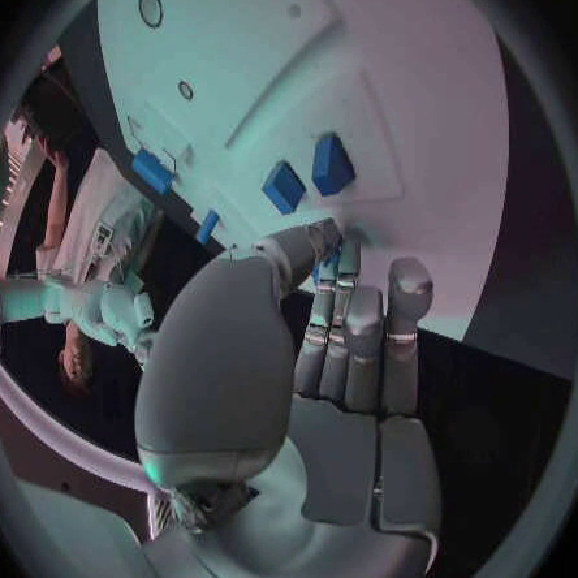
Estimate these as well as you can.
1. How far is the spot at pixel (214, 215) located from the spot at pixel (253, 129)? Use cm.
13.7 cm
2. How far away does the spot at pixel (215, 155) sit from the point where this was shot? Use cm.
13.0 cm
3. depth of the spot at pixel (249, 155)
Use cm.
11.3 cm
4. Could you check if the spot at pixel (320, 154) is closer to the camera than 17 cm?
yes
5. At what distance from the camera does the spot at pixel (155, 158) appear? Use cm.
16.8 cm
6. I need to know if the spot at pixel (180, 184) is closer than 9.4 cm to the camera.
no
